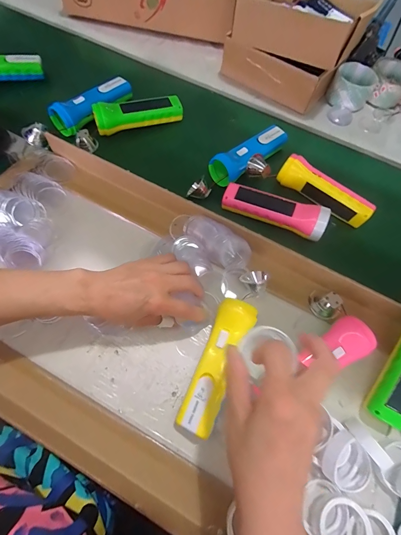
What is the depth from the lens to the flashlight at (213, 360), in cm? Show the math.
Edges: (243, 300), (189, 432)
Real size across the line of sight ≈ 17.3 cm
Size in pixels = sqrt((243 - 189)^2 + (432 - 300)^2) = 143 px
Focal length ≈ 280 px
Depth = focal length * real size / size in pixels = 280 * 17.3 / 143 = 33.9 cm
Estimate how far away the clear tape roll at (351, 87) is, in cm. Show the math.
Edges: (359, 63), (339, 107)
Real size across the line of sight ≈ 9.9 cm
Size in pixels = sqrt((359 - 339)^2 + (107 - 63)^2) = 48 px
Depth = focal length * real size / size in pixels = 280 * 9.9 / 48 = 57.8 cm
